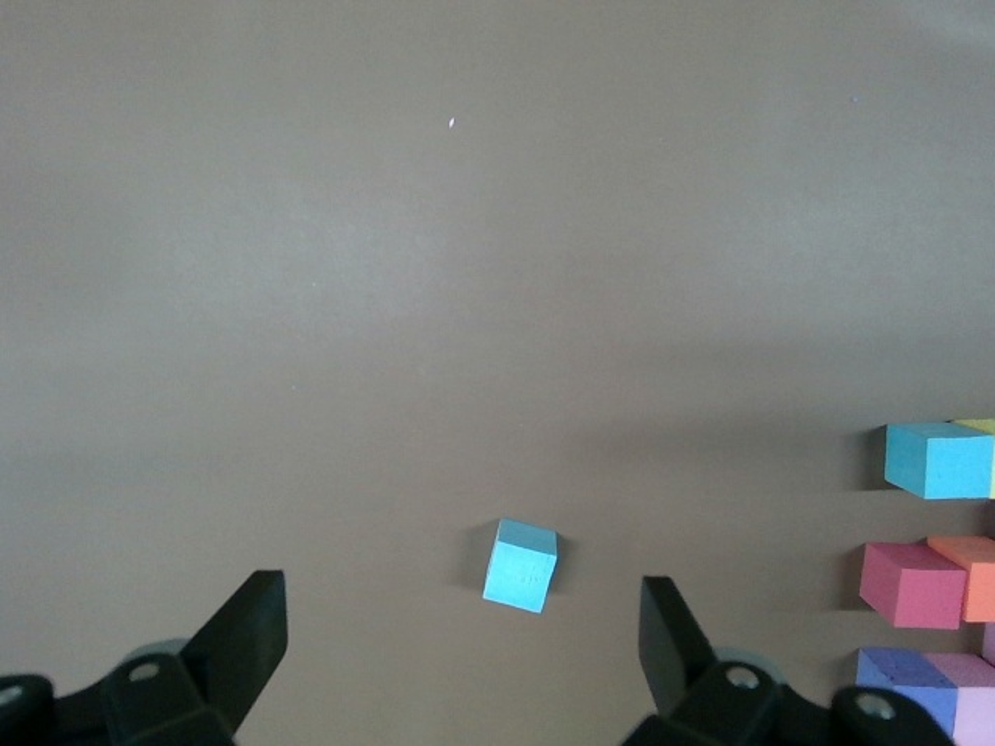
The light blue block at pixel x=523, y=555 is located 0.424 m from the end effector's fingertips.
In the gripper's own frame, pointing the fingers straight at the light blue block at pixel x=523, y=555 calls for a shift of 0.029 m right and 0.141 m down.
